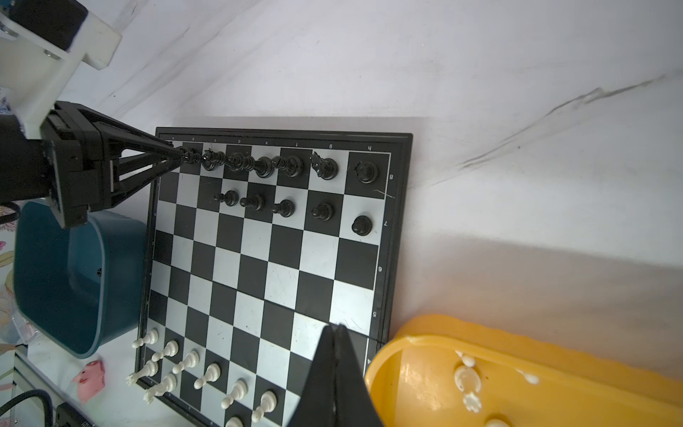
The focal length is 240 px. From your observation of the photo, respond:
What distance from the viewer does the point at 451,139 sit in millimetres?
195

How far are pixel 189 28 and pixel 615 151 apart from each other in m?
0.449

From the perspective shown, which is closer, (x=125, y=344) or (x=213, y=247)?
(x=213, y=247)

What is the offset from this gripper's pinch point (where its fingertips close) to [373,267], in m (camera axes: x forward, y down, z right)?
(0.103, 0.000, 0.035)

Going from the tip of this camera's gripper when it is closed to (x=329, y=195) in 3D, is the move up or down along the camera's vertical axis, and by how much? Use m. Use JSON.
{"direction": "up", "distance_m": 0.056}

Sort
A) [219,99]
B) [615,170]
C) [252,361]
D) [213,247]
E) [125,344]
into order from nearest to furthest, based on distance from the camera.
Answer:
[615,170]
[252,361]
[213,247]
[219,99]
[125,344]

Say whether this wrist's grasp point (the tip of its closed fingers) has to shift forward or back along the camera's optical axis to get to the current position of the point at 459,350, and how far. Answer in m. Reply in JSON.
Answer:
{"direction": "forward", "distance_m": 0.039}

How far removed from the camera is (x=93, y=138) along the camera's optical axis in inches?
6.94

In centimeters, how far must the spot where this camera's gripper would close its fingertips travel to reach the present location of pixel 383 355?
7.5

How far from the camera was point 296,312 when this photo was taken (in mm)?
224

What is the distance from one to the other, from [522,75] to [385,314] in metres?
0.201

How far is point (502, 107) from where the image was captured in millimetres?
182

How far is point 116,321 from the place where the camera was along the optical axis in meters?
0.290

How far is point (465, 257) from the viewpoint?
0.190m

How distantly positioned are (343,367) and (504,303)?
0.555 feet

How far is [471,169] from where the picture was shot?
18.9 centimetres

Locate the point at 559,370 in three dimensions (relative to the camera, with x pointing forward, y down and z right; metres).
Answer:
(0.118, 0.078, 0.113)

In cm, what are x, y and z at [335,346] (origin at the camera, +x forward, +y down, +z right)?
(7.9, 4.5, 0.1)

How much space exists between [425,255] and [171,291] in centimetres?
29.6

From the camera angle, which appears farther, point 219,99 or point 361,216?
point 219,99

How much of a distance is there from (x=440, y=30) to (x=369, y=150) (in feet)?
0.366

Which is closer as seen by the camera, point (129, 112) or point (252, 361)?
point (252, 361)

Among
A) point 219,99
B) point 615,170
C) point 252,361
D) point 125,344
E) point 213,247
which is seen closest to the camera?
point 615,170

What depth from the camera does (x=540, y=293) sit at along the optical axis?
0.171 m

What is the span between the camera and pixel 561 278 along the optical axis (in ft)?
0.548

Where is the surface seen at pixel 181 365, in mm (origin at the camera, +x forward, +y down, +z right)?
(260, 167, -163)

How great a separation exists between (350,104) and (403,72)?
5.3 cm
